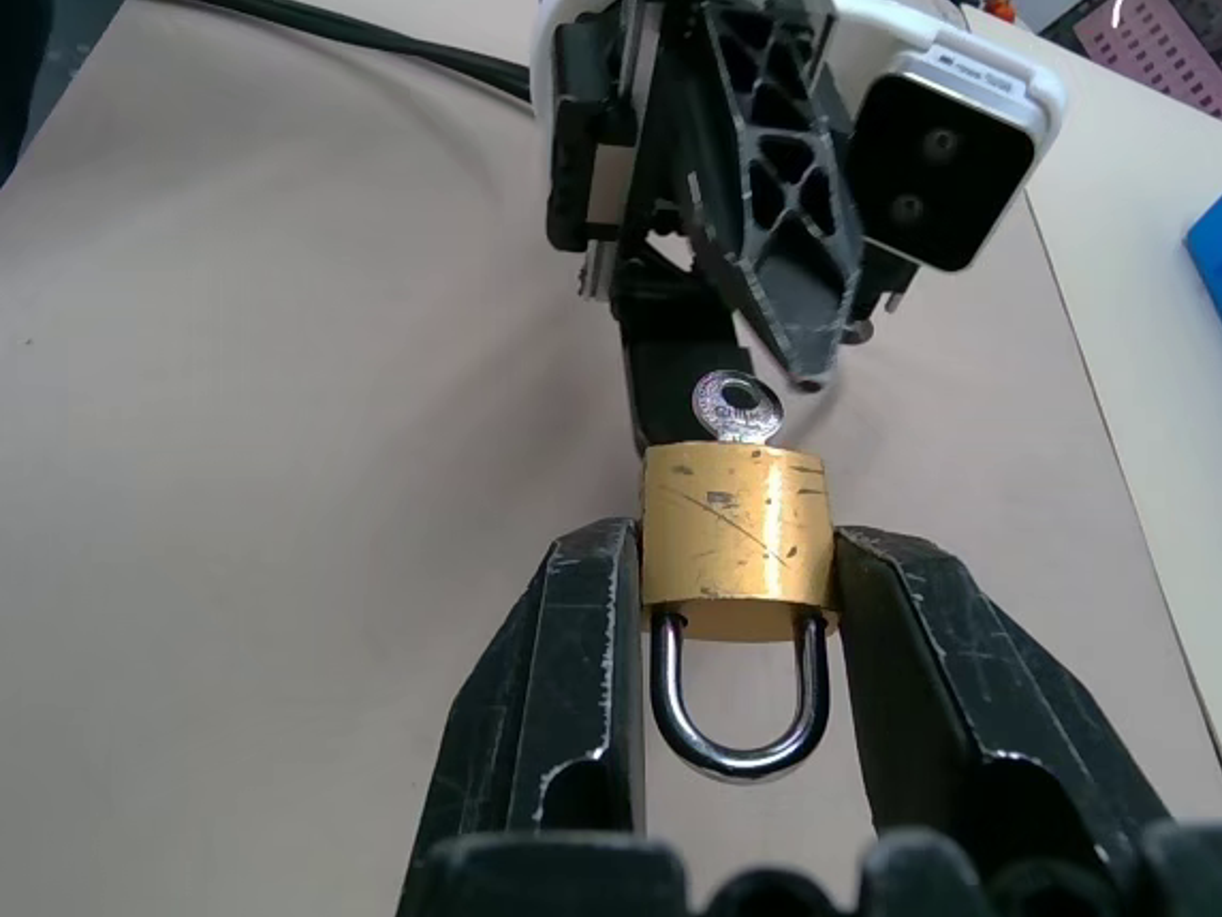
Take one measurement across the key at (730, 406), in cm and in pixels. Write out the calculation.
Physical span ≈ 1.5 cm
Opposite edges: (693, 406), (780, 406)
Span in the image = 780 - 693 = 87 px
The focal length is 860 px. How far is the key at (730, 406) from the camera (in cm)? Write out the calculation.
Distance from the camera = focal length * physical span / span in the image = 860 * 1.5 / 87 = 14.8 cm
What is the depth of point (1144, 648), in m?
0.297
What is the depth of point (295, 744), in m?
0.177
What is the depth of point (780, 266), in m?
0.124
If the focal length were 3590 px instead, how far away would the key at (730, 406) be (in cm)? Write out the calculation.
Distance from the camera = focal length * physical span / span in the image = 3590 * 1.5 / 87 = 61.9 cm
